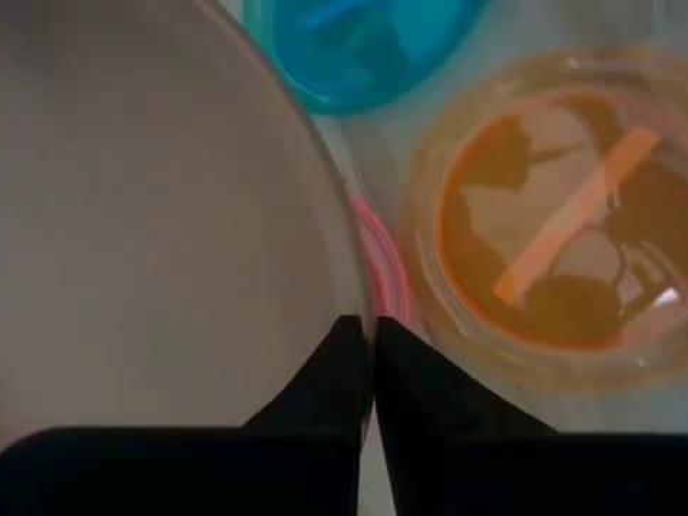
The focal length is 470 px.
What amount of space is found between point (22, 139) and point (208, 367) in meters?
0.085

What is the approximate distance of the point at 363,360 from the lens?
0.270ft

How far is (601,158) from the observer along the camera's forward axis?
0.218 metres

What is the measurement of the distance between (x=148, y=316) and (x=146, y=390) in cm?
2.5

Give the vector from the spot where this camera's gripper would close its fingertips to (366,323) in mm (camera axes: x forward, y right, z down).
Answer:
(-7, -3, -6)

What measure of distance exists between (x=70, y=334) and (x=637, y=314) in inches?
8.88

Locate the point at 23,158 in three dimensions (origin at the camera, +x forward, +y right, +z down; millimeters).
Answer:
(133, -94, -29)

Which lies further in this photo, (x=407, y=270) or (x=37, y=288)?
(x=407, y=270)

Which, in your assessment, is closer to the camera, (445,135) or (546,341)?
(546,341)

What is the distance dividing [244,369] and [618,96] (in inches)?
8.16

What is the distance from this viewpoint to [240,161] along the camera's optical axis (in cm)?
11.4

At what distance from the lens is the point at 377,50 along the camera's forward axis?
27.1 centimetres

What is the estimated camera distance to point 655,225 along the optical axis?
20.7cm

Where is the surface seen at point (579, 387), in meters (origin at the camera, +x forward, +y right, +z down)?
(0.213, 0.108, 0.059)

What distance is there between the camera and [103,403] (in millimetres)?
148

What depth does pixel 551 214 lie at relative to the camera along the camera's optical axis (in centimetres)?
22.5

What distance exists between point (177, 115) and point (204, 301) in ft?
0.165

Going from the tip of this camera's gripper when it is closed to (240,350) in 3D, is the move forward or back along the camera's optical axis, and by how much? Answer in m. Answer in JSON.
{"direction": "forward", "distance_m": 0.020}

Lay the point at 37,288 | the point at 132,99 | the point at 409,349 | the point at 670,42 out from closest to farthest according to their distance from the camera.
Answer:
the point at 409,349, the point at 132,99, the point at 37,288, the point at 670,42

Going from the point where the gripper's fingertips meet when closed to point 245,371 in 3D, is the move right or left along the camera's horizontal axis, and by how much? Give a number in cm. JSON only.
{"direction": "left", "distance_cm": 3.5}

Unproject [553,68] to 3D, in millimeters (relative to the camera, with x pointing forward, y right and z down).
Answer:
(230, 103, -94)

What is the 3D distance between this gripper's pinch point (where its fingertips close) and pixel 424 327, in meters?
0.141

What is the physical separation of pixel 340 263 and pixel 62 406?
0.113 metres

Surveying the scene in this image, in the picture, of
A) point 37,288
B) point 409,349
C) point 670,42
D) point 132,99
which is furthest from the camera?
point 670,42

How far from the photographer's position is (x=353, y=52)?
27.7 centimetres

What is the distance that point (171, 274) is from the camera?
5.16 inches
